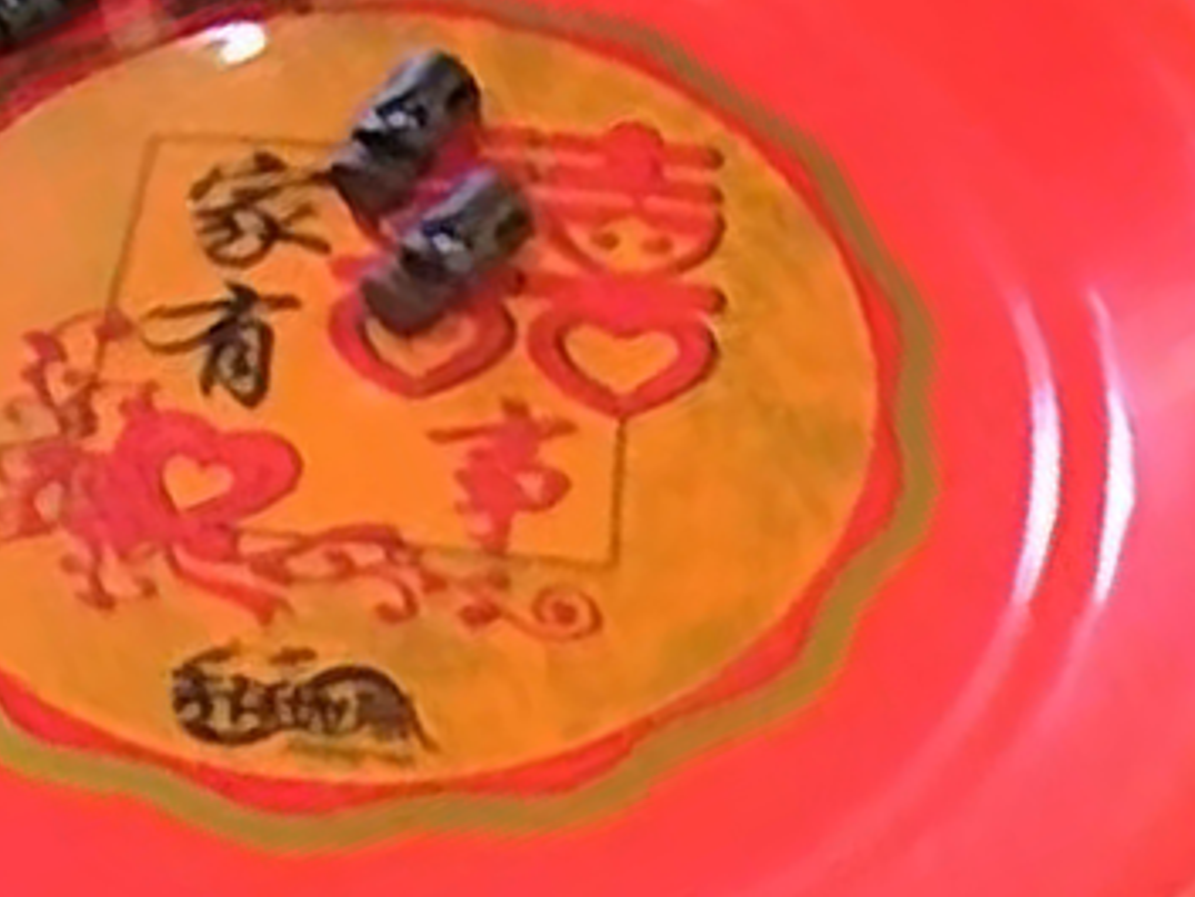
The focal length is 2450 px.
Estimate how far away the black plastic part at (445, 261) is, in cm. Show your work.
Endpoints: (372, 322), (517, 180)
Actual span ~ 2.9 cm
Span in the image = sqrt((517 - 372)**2 + (322 - 180)**2) = 203 px
Depth = focal length * actual span / span in the image = 2450 * 2.9 / 203 = 35.0 cm
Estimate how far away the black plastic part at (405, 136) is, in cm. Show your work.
Endpoints: (462, 61), (346, 203)
Actual span ~ 2.7 cm
Span in the image = sqrt((462 - 346)**2 + (203 - 61)**2) = 183 px
Depth = focal length * actual span / span in the image = 2450 * 2.7 / 183 = 36.1 cm
